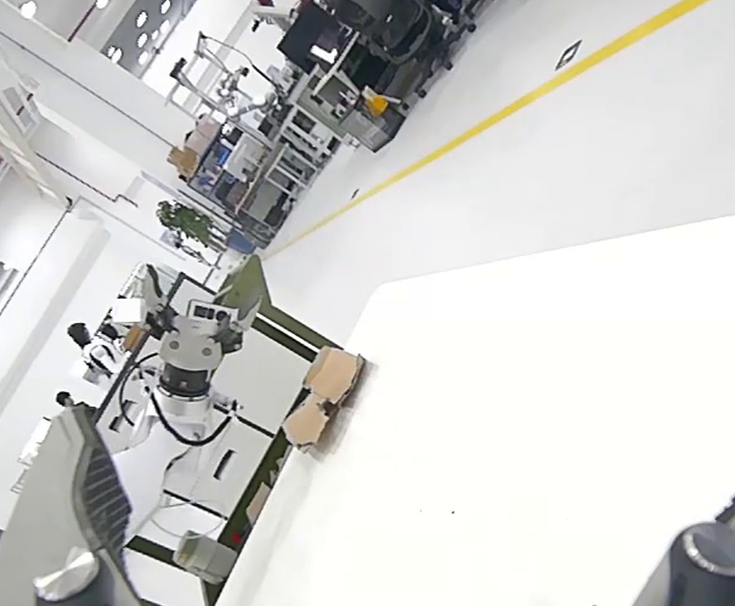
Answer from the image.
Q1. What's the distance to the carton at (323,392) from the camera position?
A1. 73.8 cm

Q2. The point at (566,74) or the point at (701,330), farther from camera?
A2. the point at (566,74)

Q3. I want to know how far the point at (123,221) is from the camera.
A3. 524.5 cm

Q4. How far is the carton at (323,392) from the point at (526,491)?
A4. 38.7 cm

